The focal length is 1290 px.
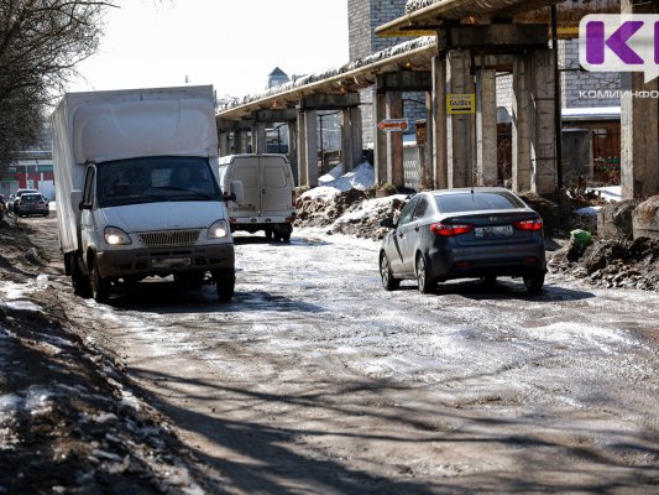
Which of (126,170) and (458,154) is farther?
(458,154)

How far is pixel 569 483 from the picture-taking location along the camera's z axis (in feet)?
21.3

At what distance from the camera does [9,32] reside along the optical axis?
20640mm

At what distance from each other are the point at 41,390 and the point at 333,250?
24.2 meters

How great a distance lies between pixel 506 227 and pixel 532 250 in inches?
18.5

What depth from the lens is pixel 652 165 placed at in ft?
74.9

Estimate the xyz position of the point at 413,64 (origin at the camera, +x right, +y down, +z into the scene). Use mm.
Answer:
(3135, -6801, 48083)

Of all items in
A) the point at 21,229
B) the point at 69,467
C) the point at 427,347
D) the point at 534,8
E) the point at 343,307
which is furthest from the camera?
the point at 21,229

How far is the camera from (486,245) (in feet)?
56.7

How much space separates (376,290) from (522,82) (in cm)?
1557

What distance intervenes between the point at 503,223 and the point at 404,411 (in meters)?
9.10

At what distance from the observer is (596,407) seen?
8542mm

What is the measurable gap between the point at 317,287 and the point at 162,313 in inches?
158

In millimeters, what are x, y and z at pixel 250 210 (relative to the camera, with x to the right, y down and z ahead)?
(-2257, -1040, 36737)

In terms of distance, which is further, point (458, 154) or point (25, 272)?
point (458, 154)

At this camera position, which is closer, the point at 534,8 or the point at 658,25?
the point at 658,25

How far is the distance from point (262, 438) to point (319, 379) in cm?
232

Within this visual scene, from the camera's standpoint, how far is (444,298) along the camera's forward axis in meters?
17.1

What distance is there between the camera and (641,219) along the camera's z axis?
67.5ft

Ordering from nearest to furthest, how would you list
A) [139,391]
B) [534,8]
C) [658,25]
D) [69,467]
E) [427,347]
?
[69,467], [139,391], [427,347], [658,25], [534,8]

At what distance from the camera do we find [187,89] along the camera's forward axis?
64.0 ft

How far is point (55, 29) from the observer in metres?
22.1

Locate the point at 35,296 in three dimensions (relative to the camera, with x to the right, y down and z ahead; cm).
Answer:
(-385, 64, 1685)
